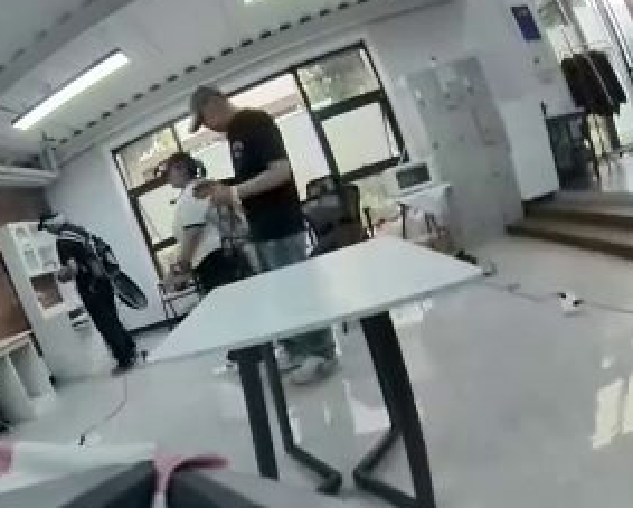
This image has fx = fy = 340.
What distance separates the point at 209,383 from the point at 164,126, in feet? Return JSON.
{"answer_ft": 11.6}
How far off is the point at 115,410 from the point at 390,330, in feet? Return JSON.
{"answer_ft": 7.3}
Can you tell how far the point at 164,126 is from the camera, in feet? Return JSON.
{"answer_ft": 13.6}
